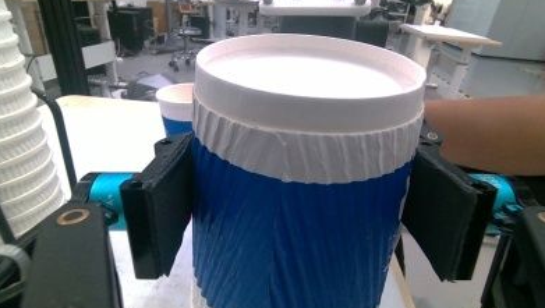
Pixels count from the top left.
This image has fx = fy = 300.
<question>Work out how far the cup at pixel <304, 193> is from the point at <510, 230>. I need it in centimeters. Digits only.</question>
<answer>5.4</answer>
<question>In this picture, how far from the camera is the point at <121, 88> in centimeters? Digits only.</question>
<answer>237.4</answer>
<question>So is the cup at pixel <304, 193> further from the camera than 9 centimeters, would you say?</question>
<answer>Nope</answer>
